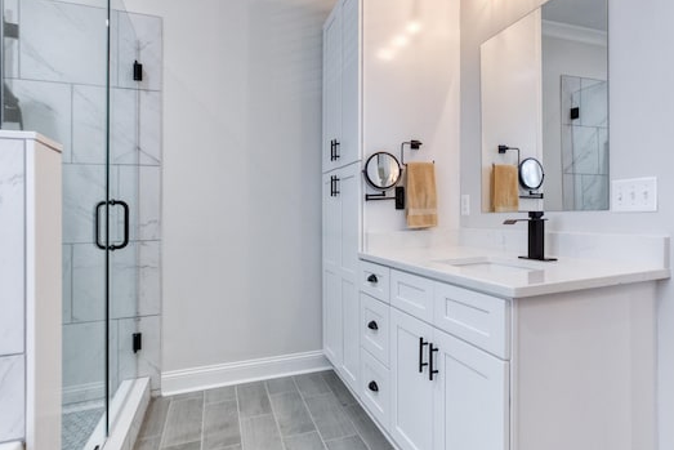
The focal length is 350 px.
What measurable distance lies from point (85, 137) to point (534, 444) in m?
2.10

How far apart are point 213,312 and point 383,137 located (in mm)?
1539

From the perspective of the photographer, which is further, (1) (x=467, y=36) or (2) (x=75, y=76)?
(1) (x=467, y=36)

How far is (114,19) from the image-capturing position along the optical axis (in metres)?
1.92

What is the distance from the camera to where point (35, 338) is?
2.75 ft

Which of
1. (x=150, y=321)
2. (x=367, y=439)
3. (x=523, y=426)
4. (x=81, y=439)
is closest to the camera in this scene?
(x=523, y=426)

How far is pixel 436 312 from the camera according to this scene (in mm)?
1218

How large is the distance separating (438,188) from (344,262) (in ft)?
2.25

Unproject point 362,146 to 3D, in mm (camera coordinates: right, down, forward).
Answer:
(136, -410, 1841)

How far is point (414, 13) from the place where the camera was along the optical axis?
192 centimetres

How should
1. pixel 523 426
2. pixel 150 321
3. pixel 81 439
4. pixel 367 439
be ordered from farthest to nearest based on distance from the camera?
pixel 150 321 > pixel 367 439 > pixel 81 439 > pixel 523 426

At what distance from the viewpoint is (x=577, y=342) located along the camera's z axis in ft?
3.24

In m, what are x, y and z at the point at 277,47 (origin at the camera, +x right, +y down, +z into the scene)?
(-0.40, -1.21, 2.40)

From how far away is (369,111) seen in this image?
1.84m

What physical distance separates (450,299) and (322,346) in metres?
1.58

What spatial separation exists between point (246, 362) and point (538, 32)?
2.46 m

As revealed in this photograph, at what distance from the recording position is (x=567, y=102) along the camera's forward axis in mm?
1435

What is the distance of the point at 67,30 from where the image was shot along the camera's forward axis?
5.29 ft

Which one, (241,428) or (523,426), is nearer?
(523,426)

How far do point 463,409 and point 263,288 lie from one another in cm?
160

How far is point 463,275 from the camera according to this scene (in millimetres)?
1083

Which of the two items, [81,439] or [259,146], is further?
[259,146]

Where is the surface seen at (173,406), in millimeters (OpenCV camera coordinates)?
(-945, 1051, 2067)
